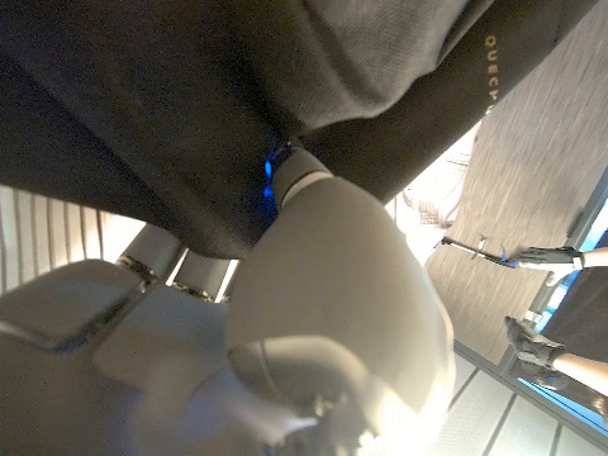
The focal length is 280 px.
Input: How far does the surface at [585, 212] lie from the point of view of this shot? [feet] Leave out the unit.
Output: 5.6
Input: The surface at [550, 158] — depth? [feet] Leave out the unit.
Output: 5.9
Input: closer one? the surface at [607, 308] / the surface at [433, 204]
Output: surface at [433, 204]
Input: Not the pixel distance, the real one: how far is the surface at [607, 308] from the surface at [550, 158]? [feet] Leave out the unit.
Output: 2.6
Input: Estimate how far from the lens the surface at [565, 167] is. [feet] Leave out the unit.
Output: 5.8
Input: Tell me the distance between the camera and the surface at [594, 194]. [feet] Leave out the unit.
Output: 5.6
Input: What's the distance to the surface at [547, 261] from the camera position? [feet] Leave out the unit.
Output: 5.5
